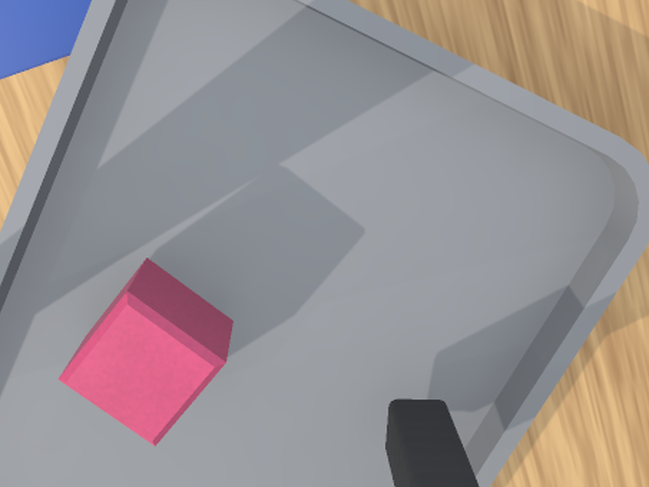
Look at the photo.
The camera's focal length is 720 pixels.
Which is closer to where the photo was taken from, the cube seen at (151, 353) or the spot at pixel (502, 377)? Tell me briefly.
It's the cube seen at (151, 353).

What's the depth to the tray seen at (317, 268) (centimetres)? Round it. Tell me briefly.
It's 12 cm away.

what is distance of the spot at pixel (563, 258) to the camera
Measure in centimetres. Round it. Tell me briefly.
I'd estimate 12 cm.

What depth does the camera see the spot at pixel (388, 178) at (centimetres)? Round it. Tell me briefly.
Somewhere near 12 cm.

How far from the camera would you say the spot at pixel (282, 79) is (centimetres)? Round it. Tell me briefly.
The depth is 11 cm.

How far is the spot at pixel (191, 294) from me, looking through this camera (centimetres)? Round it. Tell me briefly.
It's roughly 12 cm from the lens.

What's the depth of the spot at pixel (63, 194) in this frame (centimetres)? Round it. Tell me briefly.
Its depth is about 11 cm.

